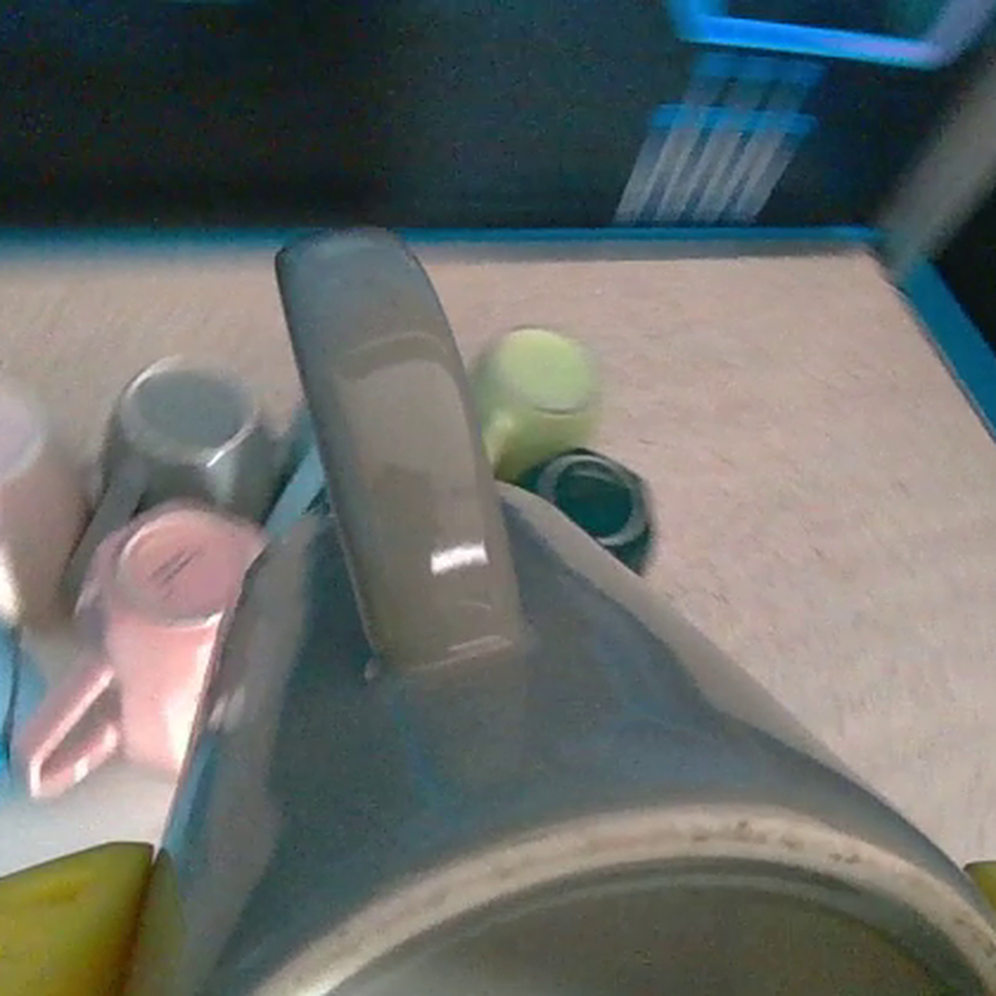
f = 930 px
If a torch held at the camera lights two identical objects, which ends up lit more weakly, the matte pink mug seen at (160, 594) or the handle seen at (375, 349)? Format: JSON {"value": "the matte pink mug"}
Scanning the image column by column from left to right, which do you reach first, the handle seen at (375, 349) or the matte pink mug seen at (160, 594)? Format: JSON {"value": "the matte pink mug"}
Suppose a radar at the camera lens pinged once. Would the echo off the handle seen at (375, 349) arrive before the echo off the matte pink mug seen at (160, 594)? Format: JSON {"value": "yes"}
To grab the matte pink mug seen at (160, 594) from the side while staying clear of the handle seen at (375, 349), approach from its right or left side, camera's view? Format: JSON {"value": "left"}
